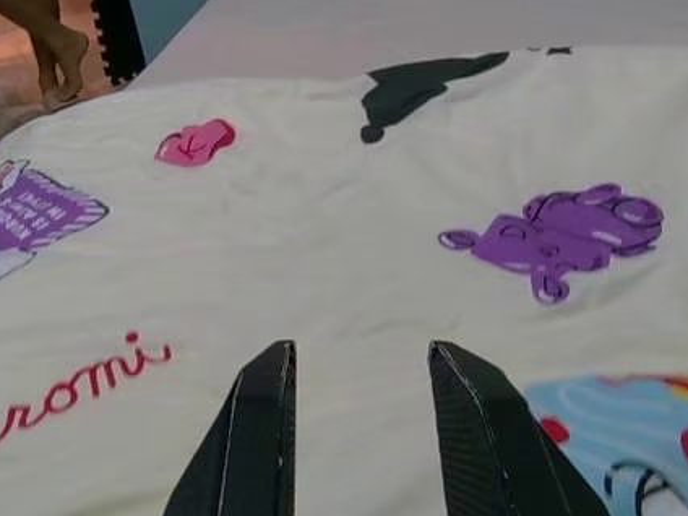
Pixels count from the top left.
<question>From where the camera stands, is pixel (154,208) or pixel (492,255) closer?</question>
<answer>Pretty sure it's pixel (492,255).</answer>
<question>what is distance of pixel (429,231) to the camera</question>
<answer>About 15.9 in.</answer>
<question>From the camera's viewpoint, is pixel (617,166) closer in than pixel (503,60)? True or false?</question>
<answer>true</answer>
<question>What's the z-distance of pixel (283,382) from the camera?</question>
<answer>Pixel (283,382) sits about 3.6 in away.</answer>
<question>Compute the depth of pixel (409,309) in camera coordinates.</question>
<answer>13.6 in, roughly.</answer>
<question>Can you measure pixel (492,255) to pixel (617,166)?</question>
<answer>5.0 in</answer>
